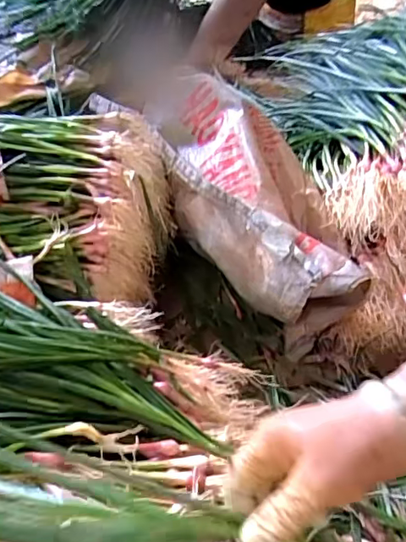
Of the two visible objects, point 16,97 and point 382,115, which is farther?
point 16,97

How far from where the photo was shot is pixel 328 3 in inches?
71.55

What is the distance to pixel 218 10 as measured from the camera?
54.50 inches

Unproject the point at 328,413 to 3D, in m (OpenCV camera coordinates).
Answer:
(0.073, 0.083, 0.301)

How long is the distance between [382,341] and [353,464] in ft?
1.324

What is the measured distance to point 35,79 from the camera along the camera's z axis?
4.493 feet

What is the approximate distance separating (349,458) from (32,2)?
163.8 cm

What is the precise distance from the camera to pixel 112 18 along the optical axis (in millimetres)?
1521

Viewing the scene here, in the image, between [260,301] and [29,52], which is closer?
[260,301]

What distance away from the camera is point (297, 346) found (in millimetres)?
672

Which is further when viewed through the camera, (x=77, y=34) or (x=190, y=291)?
(x=77, y=34)

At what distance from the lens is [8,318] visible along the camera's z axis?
0.538 metres

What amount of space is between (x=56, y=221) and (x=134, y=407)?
26.9 cm

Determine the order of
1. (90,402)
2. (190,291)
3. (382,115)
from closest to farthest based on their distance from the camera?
(90,402), (382,115), (190,291)

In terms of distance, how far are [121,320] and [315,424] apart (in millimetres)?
316

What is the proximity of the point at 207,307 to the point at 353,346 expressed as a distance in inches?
9.28

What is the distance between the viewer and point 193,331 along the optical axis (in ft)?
2.489

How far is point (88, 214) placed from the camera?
67.9 cm

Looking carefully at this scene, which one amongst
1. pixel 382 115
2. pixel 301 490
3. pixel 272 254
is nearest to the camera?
pixel 301 490

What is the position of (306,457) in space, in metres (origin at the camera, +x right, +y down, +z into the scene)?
(0.056, 0.101, 0.282)

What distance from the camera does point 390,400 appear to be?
0.947 feet

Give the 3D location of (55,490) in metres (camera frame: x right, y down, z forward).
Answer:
(-0.110, 0.164, 0.401)

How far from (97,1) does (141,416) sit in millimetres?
1335
